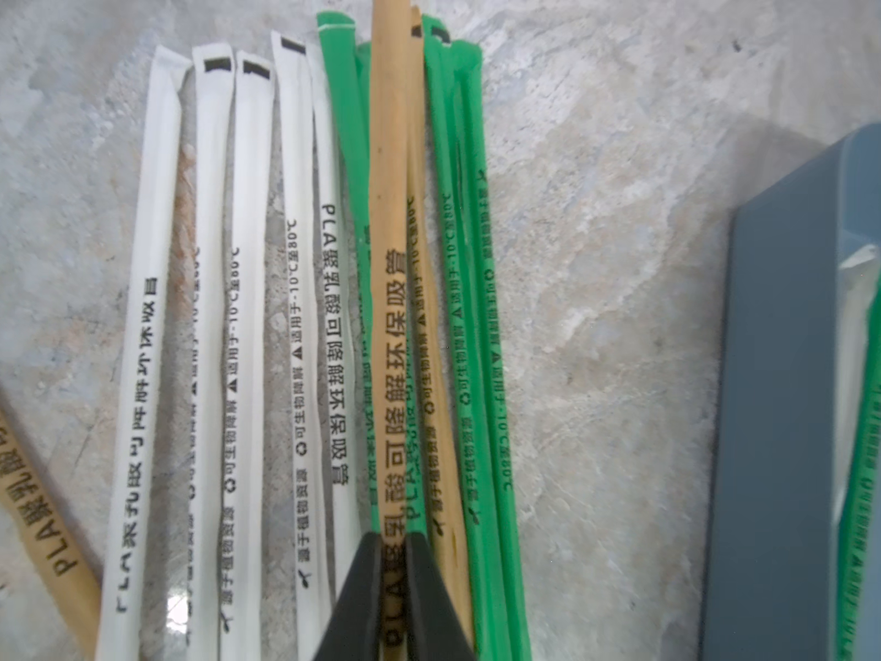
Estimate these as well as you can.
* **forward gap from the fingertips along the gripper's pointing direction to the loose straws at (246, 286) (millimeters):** 56
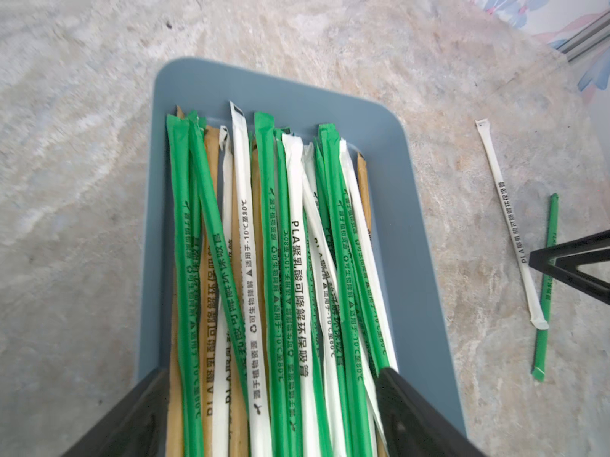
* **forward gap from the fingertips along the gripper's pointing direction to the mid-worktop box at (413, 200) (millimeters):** 124
